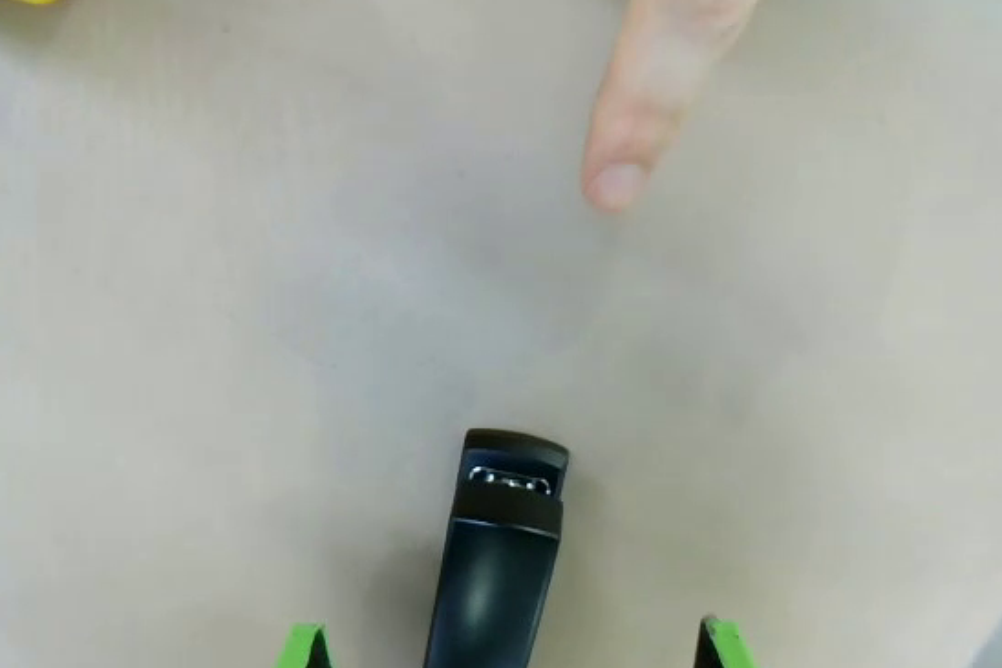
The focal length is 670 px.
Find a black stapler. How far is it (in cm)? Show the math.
Pixel: (489, 617)
Edge pixels: (434, 606), (538, 625)
Apparent span = √((538 - 434)² + (625 - 606)²) = 106 px
Actual span ≈ 2.7 cm
Depth = focal length · actual span / apparent span = 670 · 2.7 / 106 = 17.1 cm
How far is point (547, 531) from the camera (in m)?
0.16
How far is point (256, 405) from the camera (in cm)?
20.9
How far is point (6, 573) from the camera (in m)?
0.23
